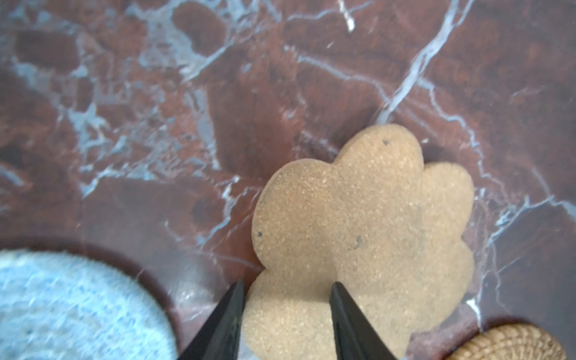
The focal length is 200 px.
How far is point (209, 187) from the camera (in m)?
0.088
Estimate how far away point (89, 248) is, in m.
0.086
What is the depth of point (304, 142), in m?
0.090
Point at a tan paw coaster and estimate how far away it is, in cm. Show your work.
Pixel: (363, 220)
Opposite edges: (253, 242), (463, 242)
Span in pixels = 463 − 253 = 210 px
Actual span ≈ 10.3 cm
Distance from the camera = focal length × actual span ÷ span in pixels = 200 × 10.3 ÷ 210 = 9.8 cm
